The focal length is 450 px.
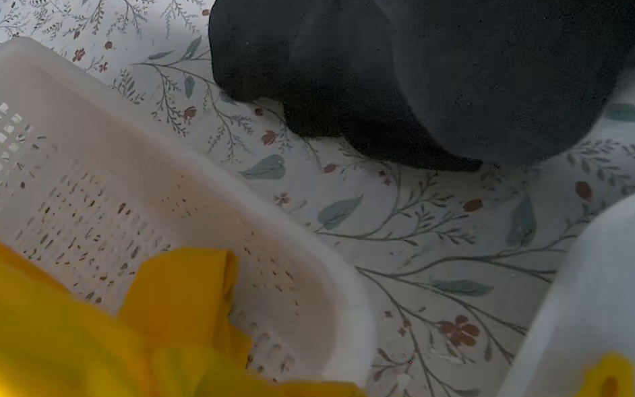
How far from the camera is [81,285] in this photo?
1.059 feet

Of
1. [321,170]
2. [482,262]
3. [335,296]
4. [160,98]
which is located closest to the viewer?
[335,296]

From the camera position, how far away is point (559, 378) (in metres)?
0.25

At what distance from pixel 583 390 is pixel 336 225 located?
0.446ft

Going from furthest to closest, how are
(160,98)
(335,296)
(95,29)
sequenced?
(95,29), (160,98), (335,296)

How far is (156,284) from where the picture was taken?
271mm

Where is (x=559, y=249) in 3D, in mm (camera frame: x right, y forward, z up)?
(119, 290, -24)

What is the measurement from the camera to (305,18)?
1.082 feet

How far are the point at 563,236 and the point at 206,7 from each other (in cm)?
32.0

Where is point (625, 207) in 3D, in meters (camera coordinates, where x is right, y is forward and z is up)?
(0.106, 0.211, -0.003)

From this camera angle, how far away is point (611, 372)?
246mm

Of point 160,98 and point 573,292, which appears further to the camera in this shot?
point 160,98

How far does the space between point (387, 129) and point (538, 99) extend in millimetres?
160

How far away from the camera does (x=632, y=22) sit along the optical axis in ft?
0.47

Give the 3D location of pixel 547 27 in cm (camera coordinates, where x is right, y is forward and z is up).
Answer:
(5.3, 13.3, 3.9)

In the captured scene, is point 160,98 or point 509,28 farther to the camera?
point 160,98

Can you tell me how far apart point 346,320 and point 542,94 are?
92mm

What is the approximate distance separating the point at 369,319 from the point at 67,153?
1.044 feet

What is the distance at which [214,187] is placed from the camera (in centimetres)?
22.9

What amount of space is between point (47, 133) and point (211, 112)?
15.0 centimetres

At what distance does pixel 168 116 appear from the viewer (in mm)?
377

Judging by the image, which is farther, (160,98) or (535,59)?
(160,98)

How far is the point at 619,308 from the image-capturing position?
0.26 meters
